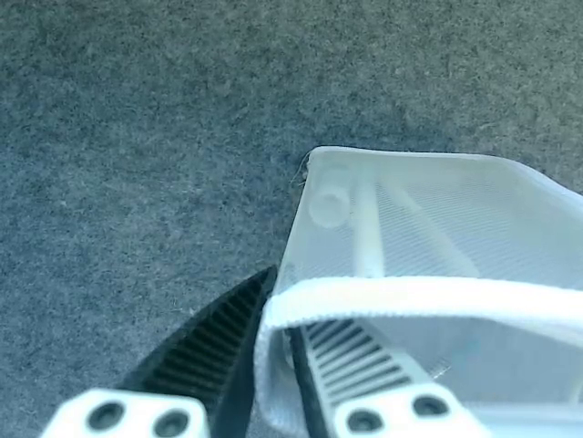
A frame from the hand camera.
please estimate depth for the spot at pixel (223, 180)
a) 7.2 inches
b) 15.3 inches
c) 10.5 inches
c

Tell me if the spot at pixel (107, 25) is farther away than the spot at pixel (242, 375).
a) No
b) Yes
b

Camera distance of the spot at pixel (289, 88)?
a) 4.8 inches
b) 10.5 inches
b

